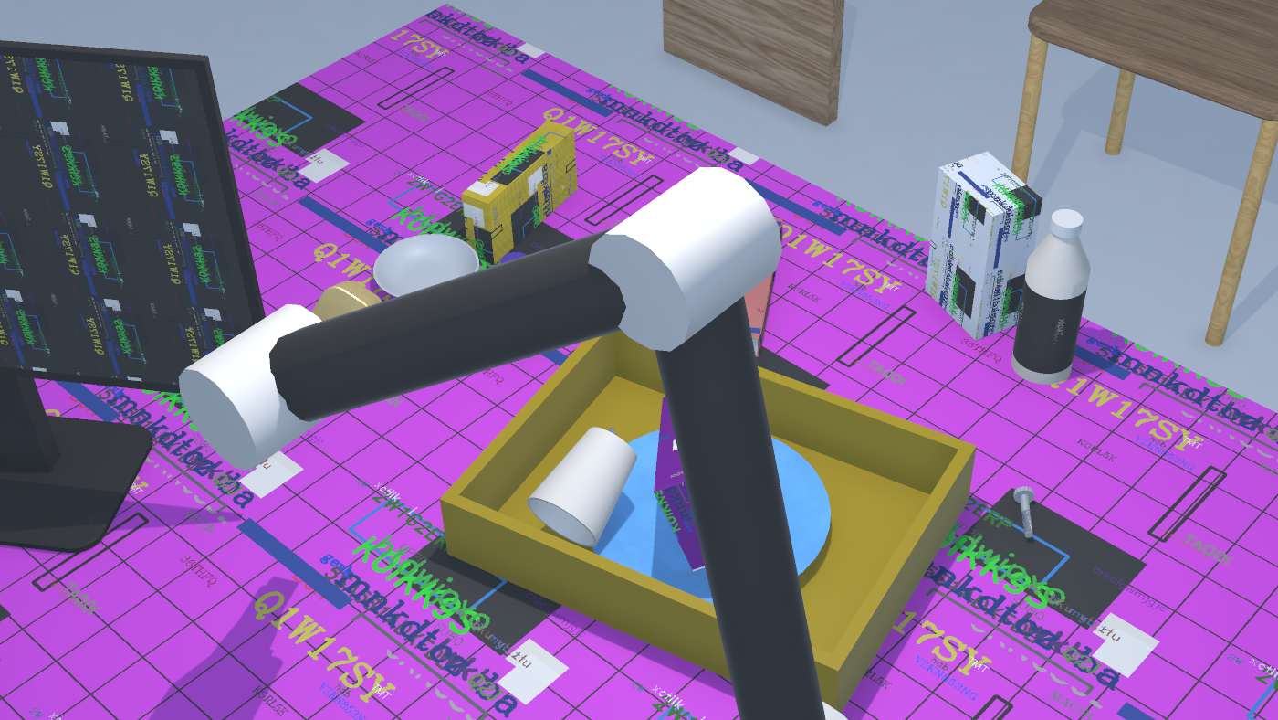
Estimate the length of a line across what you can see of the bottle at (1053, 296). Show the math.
True span: about 6.0 cm
Edges: (1023, 290), (1084, 302)
Span in the image = sqrt((1084 - 1023)^2 + (302 - 290)^2) = 62 px
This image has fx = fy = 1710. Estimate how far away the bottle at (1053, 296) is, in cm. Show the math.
Depth = focal length * true span / span in the image = 1710 * 6.0 / 62 = 165.5 cm
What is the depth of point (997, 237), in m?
1.732
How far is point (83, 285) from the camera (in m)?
1.496
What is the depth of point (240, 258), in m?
1.444
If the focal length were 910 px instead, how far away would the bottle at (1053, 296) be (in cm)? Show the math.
Depth = focal length * true span / span in the image = 910 * 6.0 / 62 = 88.1 cm
